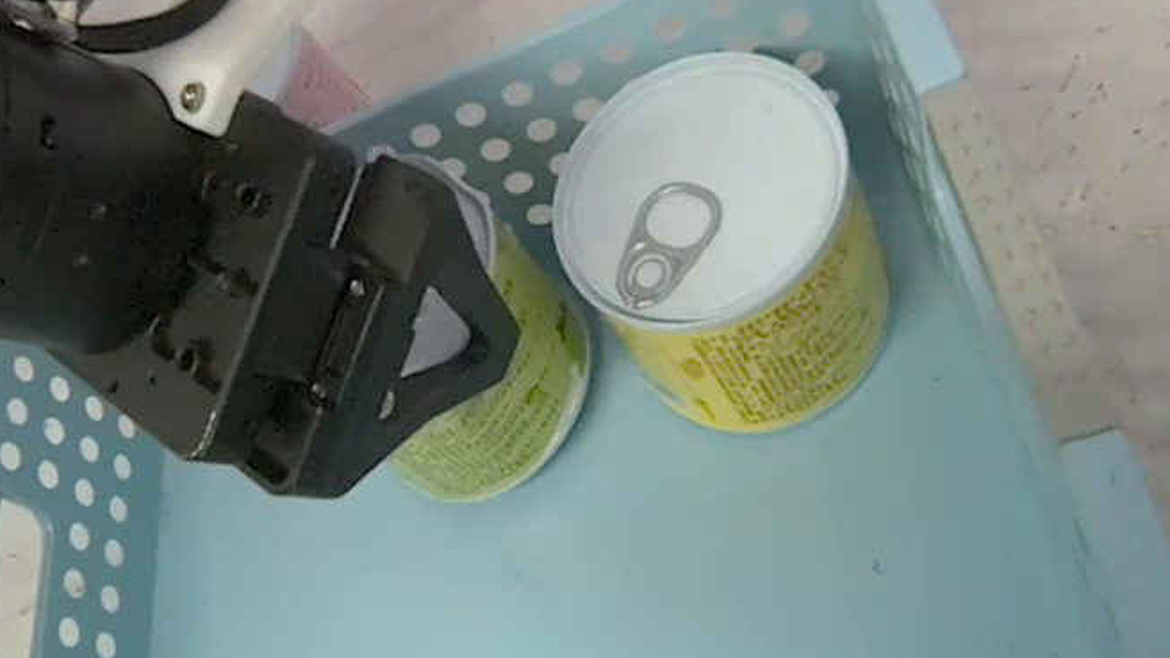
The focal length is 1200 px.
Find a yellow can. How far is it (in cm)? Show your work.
Position in the image: (712, 222)
Edges: (578, 291), (863, 204)
Size in the image = sqrt((863 - 578)^2 + (291 - 204)^2) = 298 px
Actual size ≈ 7.0 cm
Distance = focal length * actual size / size in the image = 1200 * 7.0 / 298 = 28.2 cm
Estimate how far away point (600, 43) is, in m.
0.327
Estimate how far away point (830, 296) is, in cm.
28.8
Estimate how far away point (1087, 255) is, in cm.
30.9
